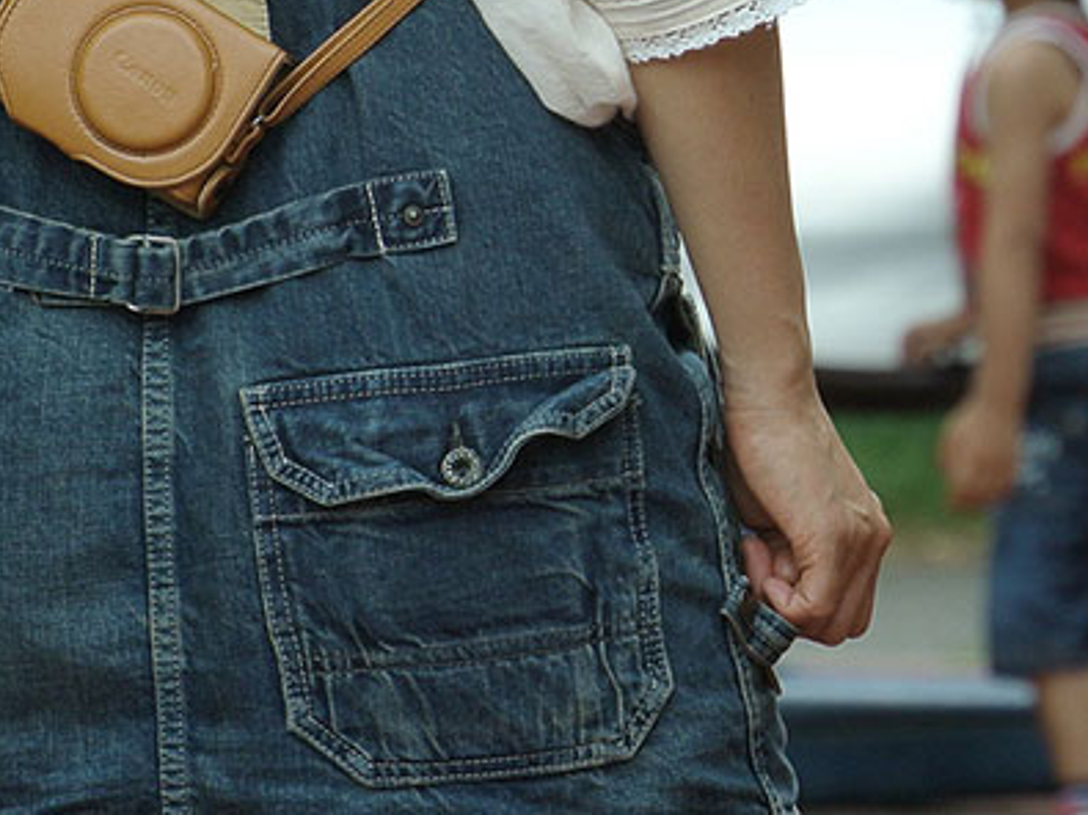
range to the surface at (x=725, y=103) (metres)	1.90
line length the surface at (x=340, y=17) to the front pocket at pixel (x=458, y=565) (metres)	0.23
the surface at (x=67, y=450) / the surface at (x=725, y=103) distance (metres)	0.30
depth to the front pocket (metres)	1.81
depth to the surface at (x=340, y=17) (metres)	1.88
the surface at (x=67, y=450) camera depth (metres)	1.84
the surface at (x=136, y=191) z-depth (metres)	1.88
